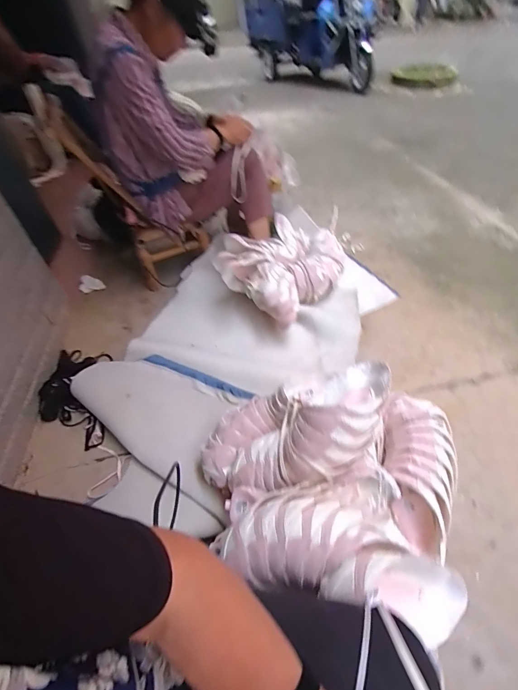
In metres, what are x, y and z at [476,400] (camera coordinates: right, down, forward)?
(0.662, 0.174, 0.969)

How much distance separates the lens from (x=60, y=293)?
1.448 metres

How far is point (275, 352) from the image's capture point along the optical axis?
3.970ft

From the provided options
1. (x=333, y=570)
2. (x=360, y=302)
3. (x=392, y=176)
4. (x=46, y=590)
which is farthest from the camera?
(x=392, y=176)

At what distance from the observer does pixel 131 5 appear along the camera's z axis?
1094 mm

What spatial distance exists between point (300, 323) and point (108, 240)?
1.086 m

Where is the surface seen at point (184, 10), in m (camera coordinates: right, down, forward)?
(-0.212, -1.011, 1.196)

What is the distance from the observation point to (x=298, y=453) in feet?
2.096

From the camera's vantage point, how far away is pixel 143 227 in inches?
53.74

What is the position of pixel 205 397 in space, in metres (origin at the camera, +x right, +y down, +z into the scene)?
(-0.155, 0.169, 1.065)

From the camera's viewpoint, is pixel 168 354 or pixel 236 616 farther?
pixel 168 354

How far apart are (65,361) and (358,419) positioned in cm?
105.8

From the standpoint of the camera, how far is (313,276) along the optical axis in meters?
1.260

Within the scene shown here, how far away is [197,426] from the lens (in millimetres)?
1053

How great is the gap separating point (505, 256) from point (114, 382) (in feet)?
5.403

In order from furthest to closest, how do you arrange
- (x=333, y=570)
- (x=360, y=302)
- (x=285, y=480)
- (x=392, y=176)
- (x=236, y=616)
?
(x=392, y=176)
(x=360, y=302)
(x=285, y=480)
(x=333, y=570)
(x=236, y=616)

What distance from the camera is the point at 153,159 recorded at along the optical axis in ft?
4.061

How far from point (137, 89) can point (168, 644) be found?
1308 millimetres

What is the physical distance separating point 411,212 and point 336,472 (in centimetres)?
173.9

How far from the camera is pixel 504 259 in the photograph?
1.450 meters

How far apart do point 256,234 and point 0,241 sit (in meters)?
0.842

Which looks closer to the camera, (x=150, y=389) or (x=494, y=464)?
(x=494, y=464)

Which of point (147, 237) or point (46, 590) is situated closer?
point (46, 590)
